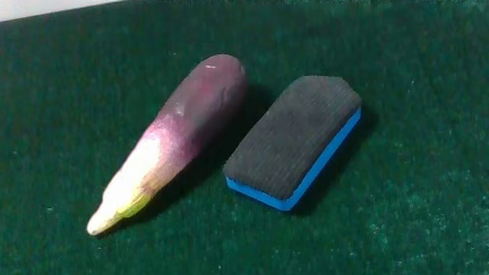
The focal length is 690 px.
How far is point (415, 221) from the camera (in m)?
0.470
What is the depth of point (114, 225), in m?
0.487
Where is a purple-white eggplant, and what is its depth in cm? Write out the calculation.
Pixel: (208, 97)
Edges: (94, 234), (238, 61)
Size in the image = sqrt((238 - 94)^2 + (234 - 61)^2) = 225 px
Physical size: about 16.8 cm
Distance = focal length * physical size / size in the image = 690 * 16.8 / 225 = 51.5 cm
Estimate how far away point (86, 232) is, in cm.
48.5
